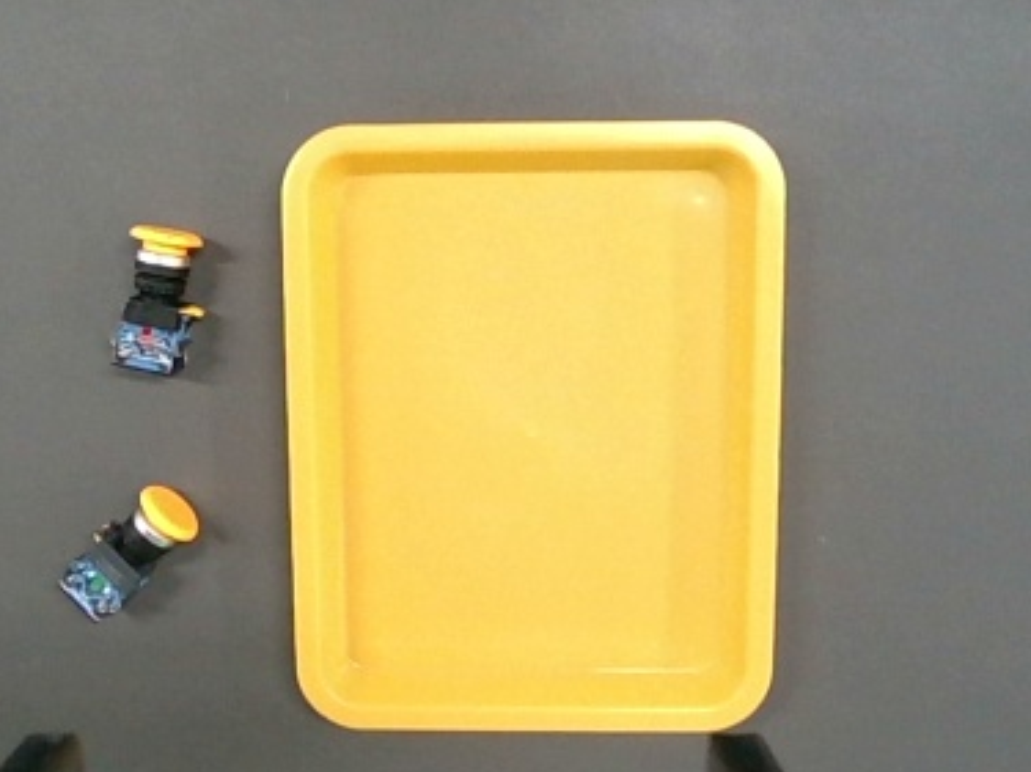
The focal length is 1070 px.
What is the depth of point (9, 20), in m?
0.593
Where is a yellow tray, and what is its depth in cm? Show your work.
Pixel: (531, 309)
Edges: (533, 125), (533, 729)
Span in pixels = 729 - 125 = 604 px
Physical span ≈ 33.1 cm
Distance = focal length * physical span / span in pixels = 1070 * 33.1 / 604 = 58.6 cm
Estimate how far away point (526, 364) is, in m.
0.598
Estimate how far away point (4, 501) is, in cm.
62.9
